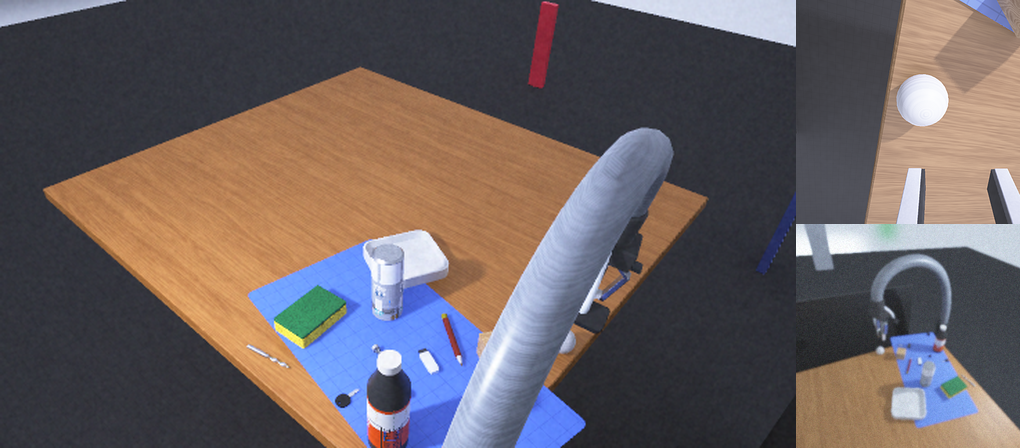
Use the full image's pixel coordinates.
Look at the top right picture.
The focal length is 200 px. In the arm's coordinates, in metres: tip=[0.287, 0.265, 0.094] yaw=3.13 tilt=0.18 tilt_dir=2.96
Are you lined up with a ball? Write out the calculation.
Ball: pixel (922, 100)
Going straight down, the gripper lands at: (931, 101)
Error right in the picture ≈ -0.007 m
Error up in the picture ≈ 0.002 m
Picture right, in the arm's axes = (cos(yaw), sin(yaw)) = (cos(3.13), sin(3.13)) = (-1.000, 0.012)
Picture up, in the arm's axes = (-sin(yaw), cos(yaw)) = (-0.012, -1.000)
Move = error right × picture right + error up × picture up = -0.007 × (-1.000, 0.012) + 0.002 × (-0.012, -1.000) = (0.007, -0.002) m
New position = tip + move = (0.287, 0.265) + (0.007, -0.002) = (0.294, 0.263) m
Distance to move = √(0.007² + (-0.002)²) = 0.007 m
Lined up (within 0.02 m)? 0.007 < 0.02, so yes
